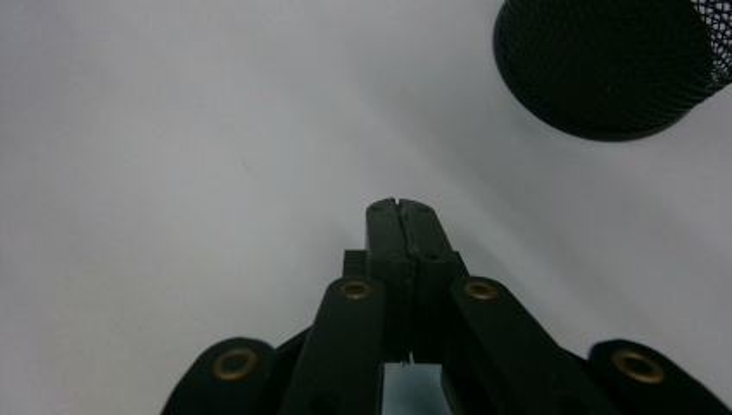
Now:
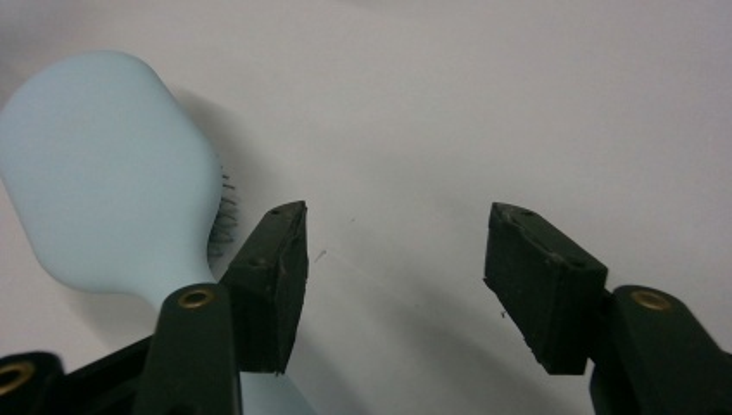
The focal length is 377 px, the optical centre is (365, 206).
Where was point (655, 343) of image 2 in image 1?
on the gripper
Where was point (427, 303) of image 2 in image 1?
out of view
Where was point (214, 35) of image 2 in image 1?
[313, 241]
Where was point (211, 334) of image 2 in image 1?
on the gripper
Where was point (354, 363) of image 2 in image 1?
out of view
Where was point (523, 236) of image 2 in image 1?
on the gripper
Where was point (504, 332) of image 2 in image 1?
out of view
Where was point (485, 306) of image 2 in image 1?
out of view
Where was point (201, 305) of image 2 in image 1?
on the gripper
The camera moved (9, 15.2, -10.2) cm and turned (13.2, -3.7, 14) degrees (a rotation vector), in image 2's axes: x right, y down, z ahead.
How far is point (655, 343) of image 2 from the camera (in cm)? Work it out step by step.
Same point in image 1: it moves with the camera, so can't triangulate
Depth by eye ≈ 5.7 cm
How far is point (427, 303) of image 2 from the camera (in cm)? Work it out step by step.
Same point in image 1: out of view, so can't triangulate
Depth by eye ≈ 13.3 cm
